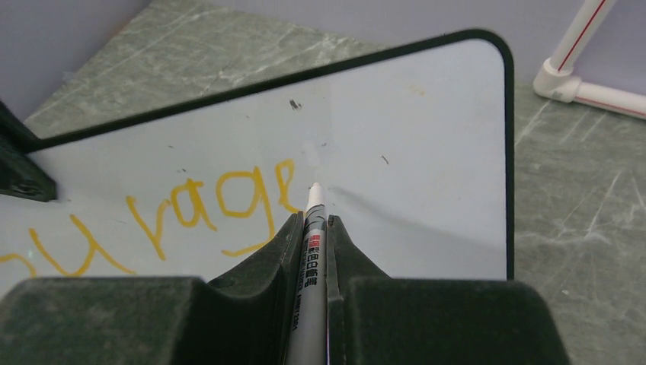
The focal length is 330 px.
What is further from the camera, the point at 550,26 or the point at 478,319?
the point at 550,26

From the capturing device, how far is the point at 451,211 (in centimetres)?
21.0

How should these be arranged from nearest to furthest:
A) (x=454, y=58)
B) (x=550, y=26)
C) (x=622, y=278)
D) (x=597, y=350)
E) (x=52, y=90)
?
(x=454, y=58)
(x=597, y=350)
(x=622, y=278)
(x=550, y=26)
(x=52, y=90)

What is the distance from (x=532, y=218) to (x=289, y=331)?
15.07 inches

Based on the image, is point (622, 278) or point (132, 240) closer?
point (132, 240)

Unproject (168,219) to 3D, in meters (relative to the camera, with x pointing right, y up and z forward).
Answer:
(-0.099, -0.024, 0.203)

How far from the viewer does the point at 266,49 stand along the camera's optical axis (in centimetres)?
57.2

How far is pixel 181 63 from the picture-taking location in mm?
585

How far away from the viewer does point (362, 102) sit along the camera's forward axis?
18.2cm

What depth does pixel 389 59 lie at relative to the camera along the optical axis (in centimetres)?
17.6

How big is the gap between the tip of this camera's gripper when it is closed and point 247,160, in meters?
0.067

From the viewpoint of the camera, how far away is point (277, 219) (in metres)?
0.208

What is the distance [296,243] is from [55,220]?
178 millimetres

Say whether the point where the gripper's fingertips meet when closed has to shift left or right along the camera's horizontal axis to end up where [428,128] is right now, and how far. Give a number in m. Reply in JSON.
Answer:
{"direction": "right", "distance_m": 0.062}

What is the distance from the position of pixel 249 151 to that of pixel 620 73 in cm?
46.2

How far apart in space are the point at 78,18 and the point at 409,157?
0.738 metres

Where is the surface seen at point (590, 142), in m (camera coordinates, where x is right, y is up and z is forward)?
(0.328, 0.048, 0.411)

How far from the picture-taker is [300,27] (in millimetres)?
585

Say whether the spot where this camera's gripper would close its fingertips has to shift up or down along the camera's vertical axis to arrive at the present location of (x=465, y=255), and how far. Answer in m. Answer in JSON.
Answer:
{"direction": "down", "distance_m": 0.033}

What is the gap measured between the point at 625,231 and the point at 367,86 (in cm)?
36.8

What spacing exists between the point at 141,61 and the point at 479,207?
25.12 inches

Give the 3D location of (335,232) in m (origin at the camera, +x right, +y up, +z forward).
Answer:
(0.002, -0.019, 0.120)

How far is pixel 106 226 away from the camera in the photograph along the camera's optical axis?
202 mm

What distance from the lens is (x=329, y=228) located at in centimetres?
12.5

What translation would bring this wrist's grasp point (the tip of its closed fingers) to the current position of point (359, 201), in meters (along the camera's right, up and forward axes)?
(0.024, 0.006, 0.055)

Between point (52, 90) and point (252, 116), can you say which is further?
point (52, 90)

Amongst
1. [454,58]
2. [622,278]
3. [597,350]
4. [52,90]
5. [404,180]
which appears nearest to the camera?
[454,58]
